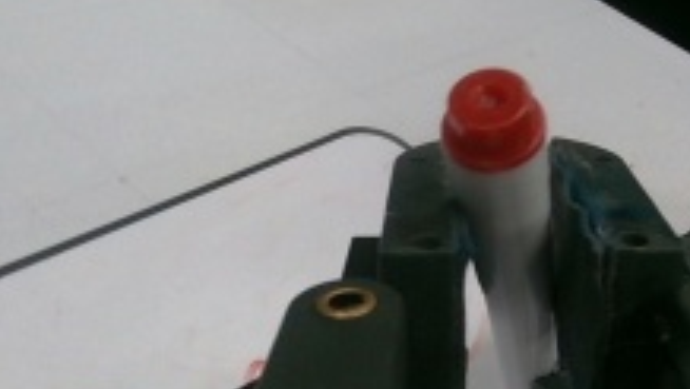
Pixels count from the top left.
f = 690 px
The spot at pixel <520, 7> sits forty-six centimetres from the camera.
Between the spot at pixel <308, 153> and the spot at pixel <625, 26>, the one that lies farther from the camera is the spot at pixel <625, 26>.
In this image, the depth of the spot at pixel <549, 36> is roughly forty-three centimetres.
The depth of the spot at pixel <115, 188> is twenty-four centimetres.
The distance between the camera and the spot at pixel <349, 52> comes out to thirty-five centimetres.
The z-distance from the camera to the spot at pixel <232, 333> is twenty centimetres.
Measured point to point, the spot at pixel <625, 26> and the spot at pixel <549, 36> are nine centimetres apart.
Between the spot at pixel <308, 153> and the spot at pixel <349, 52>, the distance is ten centimetres.
